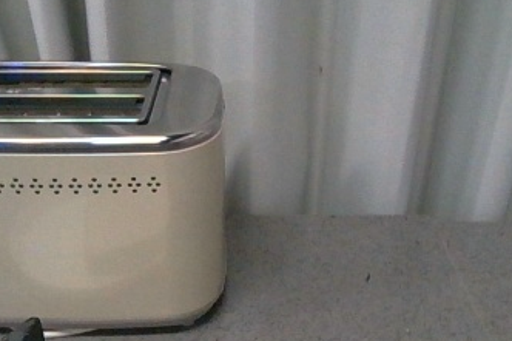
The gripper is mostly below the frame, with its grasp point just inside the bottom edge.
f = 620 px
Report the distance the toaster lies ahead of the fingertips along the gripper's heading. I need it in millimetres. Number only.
291
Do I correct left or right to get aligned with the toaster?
left
